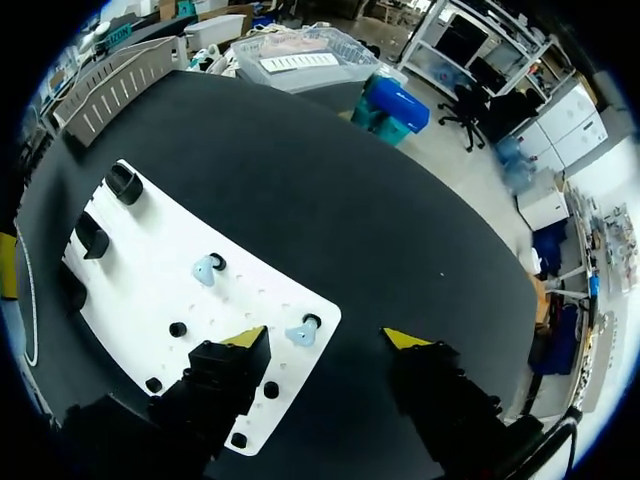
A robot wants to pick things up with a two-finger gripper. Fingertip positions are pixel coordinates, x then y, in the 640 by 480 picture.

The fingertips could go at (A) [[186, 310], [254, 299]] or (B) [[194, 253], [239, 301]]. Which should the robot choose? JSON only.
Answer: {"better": "B", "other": "slips"}

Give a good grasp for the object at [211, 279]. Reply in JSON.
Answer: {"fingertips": [[191, 278], [235, 271]]}

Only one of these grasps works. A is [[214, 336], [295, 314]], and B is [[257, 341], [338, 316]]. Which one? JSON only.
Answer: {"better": "B", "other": "finger_hits_object"}

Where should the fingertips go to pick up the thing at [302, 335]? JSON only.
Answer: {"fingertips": [[295, 354], [298, 302]]}

